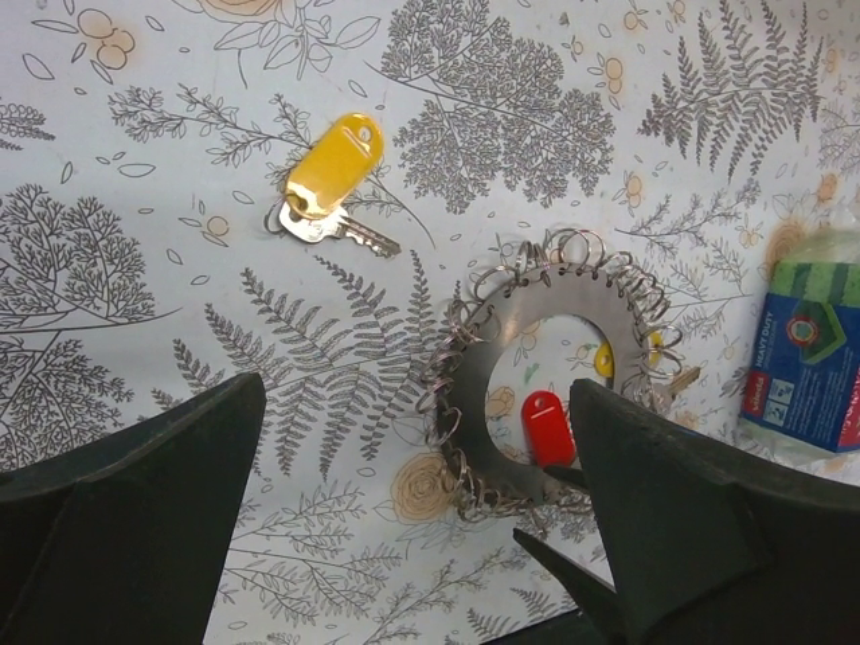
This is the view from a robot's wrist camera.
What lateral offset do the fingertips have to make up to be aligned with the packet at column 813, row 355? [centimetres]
right 24.9 cm
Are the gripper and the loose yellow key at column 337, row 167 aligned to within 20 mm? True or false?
false
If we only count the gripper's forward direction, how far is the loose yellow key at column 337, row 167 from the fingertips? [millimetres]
99 mm
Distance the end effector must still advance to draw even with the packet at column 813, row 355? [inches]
4.6 in
